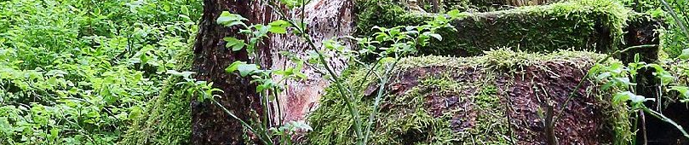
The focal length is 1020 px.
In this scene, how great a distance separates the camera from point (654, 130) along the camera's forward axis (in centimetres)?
417

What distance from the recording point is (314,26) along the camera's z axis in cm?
404

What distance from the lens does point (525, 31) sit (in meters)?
4.00

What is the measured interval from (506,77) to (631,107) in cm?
42

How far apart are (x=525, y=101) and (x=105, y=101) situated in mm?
2758

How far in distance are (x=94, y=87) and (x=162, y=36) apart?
171 centimetres

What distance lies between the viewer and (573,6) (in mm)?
4016

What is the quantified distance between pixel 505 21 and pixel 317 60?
1.14 metres

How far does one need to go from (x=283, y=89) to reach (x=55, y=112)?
76.9 inches

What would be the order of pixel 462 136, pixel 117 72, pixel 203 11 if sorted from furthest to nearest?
pixel 117 72 > pixel 203 11 > pixel 462 136

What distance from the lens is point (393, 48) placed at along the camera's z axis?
119 inches

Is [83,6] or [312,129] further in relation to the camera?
[83,6]

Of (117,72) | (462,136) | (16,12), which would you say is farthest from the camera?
(16,12)

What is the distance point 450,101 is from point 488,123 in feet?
0.49

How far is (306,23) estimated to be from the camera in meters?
3.98

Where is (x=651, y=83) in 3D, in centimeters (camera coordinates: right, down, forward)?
(124, 4, 408)

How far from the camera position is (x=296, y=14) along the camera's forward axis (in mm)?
3925

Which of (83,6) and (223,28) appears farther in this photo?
(83,6)

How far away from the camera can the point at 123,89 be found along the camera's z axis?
5.24 m

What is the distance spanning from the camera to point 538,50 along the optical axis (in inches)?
157

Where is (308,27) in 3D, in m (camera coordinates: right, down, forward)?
(-0.14, -0.17, 3.99)

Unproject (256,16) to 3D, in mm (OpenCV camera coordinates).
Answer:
(-336, -216, 3984)

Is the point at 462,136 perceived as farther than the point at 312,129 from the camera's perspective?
No
